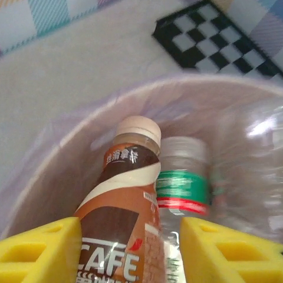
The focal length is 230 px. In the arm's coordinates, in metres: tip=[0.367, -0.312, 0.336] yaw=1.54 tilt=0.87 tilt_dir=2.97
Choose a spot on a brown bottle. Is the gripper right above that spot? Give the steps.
Brown bottle: pixel (117, 195)
Going straight down, the gripper lands at: (129, 230)
Offset right in the picture ≈ -0.004 m
Offset up in the picture ≈ 0.015 m
Picture right, in the arm's axes = (cos(yaw), sin(yaw)) = (cos(1.54), sin(1.54)) = (0.031, 1.000)
Picture up, in the arm's axes = (-sin(yaw), cos(yaw)) = (-1.000, 0.031)
Move = offset right · picture right + offset up · picture up = -0.004 · (0.031, 1.000) + 0.015 · (-1.000, 0.031) = (-0.015, -0.004) m
New position = tip + move = (0.367, -0.312) + (-0.015, -0.004) = (0.352, -0.316) m
Length of the move = √((-0.015)² + (-0.004)²) = 0.016 m
Lined up (within 0.02 m)? 0.016 < 0.02, so yes
